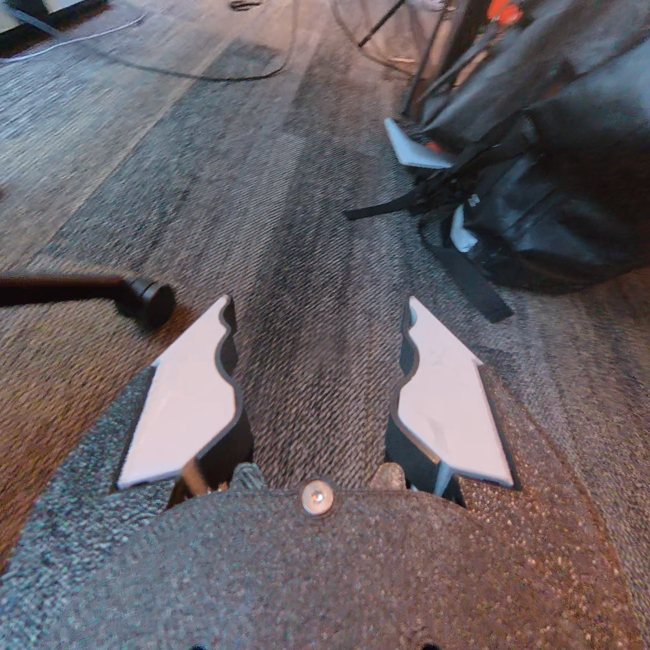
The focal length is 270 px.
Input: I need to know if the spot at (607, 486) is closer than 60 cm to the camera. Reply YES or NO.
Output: YES.
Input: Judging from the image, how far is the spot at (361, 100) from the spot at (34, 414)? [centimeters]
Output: 104.9
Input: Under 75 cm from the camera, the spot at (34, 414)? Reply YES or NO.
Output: YES.
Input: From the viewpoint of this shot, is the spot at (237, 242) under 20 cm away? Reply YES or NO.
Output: NO.
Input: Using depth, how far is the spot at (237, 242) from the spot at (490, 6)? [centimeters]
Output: 71.0
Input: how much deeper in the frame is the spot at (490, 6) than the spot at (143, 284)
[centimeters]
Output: 21.5
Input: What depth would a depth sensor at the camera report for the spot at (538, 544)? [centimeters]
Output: 4.9
